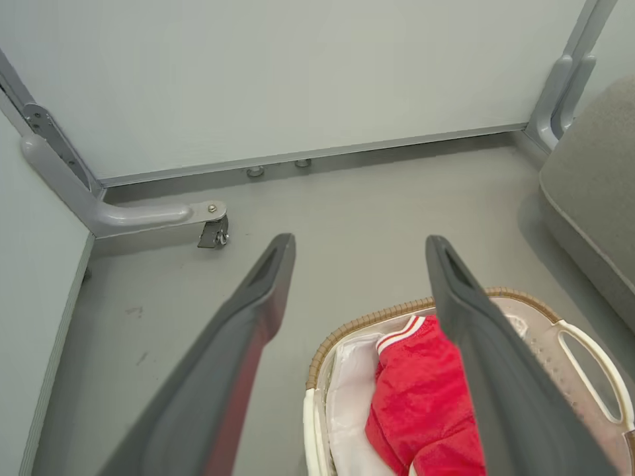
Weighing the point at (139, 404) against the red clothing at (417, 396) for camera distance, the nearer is the red clothing at (417, 396).
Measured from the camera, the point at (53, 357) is 42.7 cm away.
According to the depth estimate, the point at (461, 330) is 7.7 cm from the camera.
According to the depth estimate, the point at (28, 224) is 42.5 cm from the camera.
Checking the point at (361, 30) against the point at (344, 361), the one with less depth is the point at (344, 361).
